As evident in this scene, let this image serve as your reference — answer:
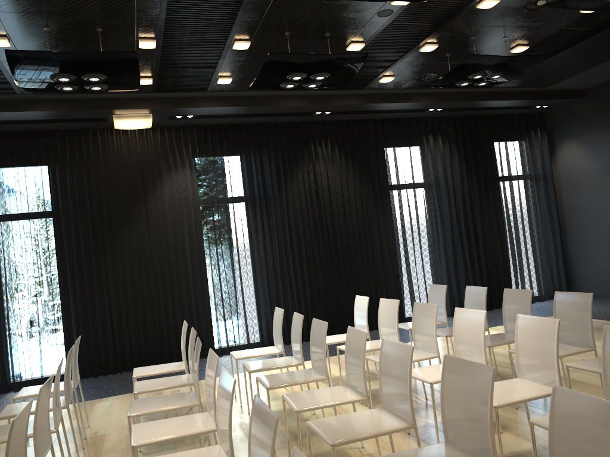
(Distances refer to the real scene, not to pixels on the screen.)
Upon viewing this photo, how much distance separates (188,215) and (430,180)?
4095mm

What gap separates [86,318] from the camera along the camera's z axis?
24.1 feet

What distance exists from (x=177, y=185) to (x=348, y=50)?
3.24 m

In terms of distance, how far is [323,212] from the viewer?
837 cm

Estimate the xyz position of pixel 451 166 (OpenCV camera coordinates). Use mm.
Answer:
(2524, -1075, 9119)

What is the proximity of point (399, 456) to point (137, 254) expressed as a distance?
5.94 metres

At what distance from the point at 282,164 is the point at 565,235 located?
18.5 feet

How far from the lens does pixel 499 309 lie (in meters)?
9.19

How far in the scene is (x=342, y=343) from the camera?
7.81 m

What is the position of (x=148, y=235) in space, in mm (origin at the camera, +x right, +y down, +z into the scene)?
(-2227, 97, 7496)

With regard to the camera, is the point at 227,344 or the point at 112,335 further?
the point at 227,344

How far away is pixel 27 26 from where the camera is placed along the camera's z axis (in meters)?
4.65

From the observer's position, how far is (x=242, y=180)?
801 cm

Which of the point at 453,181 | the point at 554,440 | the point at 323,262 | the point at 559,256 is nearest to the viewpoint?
the point at 554,440

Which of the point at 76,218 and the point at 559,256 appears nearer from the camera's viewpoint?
the point at 76,218

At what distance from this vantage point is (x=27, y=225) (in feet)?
23.7

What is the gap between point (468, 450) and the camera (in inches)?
93.5

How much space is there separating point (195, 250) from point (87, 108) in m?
2.40

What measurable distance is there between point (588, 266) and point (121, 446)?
845 cm

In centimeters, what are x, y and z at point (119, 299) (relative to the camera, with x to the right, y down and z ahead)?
(-257, 98, 732)

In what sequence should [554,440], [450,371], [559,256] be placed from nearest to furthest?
[554,440]
[450,371]
[559,256]

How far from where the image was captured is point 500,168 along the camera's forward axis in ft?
31.0

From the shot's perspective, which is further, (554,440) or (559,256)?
(559,256)
